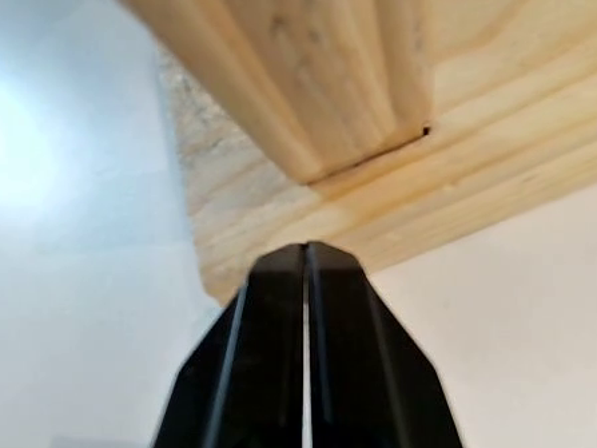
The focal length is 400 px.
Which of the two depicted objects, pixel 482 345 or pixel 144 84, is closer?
pixel 482 345

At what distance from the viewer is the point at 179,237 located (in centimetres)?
13.7

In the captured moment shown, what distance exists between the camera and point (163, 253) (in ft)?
0.445

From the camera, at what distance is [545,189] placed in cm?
11.7

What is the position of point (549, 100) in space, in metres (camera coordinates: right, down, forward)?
(0.074, -0.036, 0.122)

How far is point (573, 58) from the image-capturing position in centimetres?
12.5

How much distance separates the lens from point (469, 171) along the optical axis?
4.73 inches

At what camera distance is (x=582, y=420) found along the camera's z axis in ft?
0.309

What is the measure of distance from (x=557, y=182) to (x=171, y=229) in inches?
4.73

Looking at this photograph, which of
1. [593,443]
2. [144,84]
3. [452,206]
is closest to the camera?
[593,443]

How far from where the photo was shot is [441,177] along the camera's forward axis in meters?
0.121

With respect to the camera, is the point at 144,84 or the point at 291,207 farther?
the point at 144,84

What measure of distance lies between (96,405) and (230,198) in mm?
75

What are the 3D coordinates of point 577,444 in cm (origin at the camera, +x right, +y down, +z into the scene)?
(6.4, 5.1, 9.2)

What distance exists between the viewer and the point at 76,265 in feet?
0.473

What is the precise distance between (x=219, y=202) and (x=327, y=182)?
38 mm

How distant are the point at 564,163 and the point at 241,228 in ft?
0.316

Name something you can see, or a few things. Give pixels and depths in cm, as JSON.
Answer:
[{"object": "pale wooden seat board", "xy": [553, 60], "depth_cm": 12.6}]
